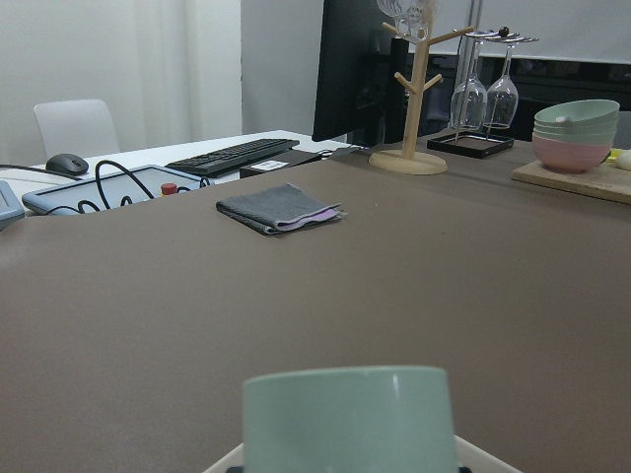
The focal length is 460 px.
Input: Next, the distance between point (609, 78) and point (608, 23).
1: 4.1 in 2: 8.8 in
Output: 2
Input: Point (138, 280) and point (608, 23): how much farther off is the second one?
1: 114.4 in 2: 57.4 in
Output: 2
Input: Now find how far point (212, 260) is from point (138, 280).
1: 3.0 in 2: 1.7 in 3: 8.7 in 4: 5.1 in
Output: 1
Input: Compute the depth of point (181, 237) in camera coordinates.
1: 20.2 in 2: 39.7 in
Output: 1
Input: Which sits further from the lens, point (21, 37) or point (306, 349)?
1: point (306, 349) 2: point (21, 37)
Output: 2
Input: For this image, determine the depth of point (212, 260).
1: 18.3 in 2: 10.6 in
Output: 1
Input: Between point (306, 349) and point (21, 37), what's the distance?
1: 91.8 in 2: 13.3 in 3: 48.2 in 4: 25.3 in
Output: 1
Input: Can you tell how far point (609, 78) is from the camera?
1: 77.3 in 2: 161.3 in
Output: 1
